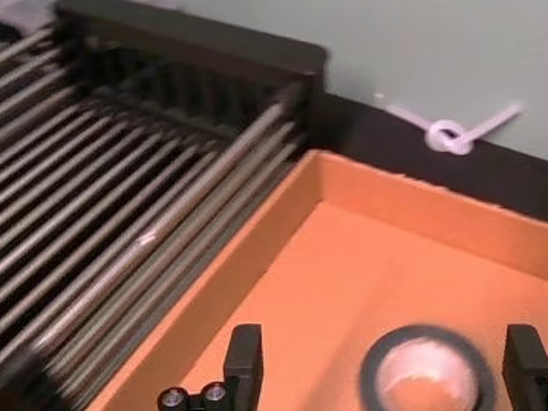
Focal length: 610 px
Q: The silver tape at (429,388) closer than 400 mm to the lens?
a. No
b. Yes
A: b.
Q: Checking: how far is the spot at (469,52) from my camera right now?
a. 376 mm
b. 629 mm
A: a.
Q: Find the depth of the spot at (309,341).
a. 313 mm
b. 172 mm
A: a.
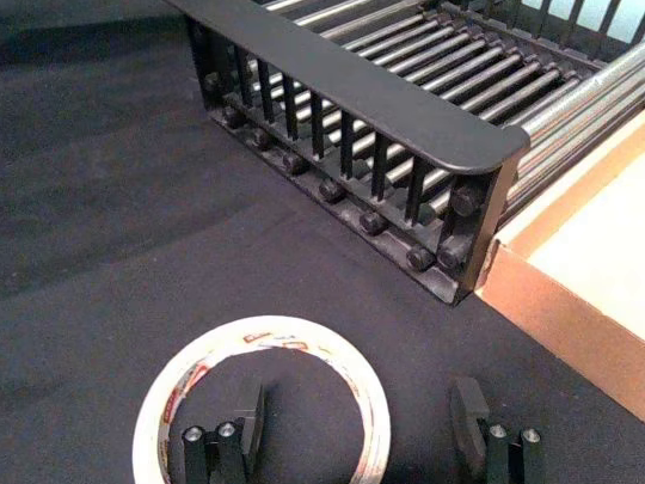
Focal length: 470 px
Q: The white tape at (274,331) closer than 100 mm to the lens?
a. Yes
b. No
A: b.
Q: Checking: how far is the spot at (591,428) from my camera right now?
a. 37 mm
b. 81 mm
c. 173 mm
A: c.
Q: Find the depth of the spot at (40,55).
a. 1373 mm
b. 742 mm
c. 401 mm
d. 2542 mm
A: c.
